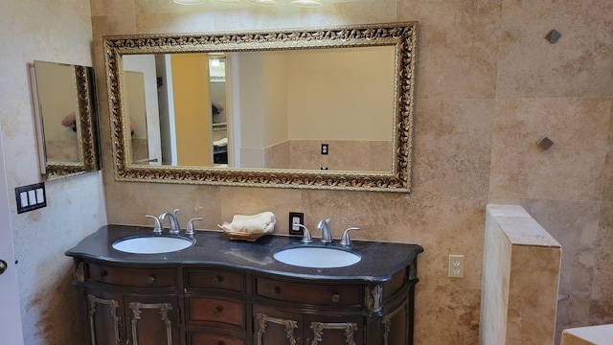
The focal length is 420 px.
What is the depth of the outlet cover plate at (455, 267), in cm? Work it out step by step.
Edge pixels: (456, 254), (455, 278)
True size ~ 11.9 cm
Size in pixels = sqrt((456 - 455)**2 + (278 - 254)**2) = 24 px
Depth = focal length * true size / size in pixels = 420 * 11.9 / 24 = 208.2 cm
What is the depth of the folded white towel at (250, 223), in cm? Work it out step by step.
Edge pixels: (218, 225), (274, 225)
True size ~ 30.1 cm
Size in pixels = 274 - 218 = 56 px
Depth = focal length * true size / size in pixels = 420 * 30.1 / 56 = 225.8 cm
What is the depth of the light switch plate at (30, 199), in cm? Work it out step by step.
Edge pixels: (15, 201), (45, 194)
True size ~ 14.9 cm
Size in pixels = sqrt((45 - 15)**2 + (201 - 194)**2) = 31 px
Depth = focal length * true size / size in pixels = 420 * 14.9 / 31 = 201.9 cm
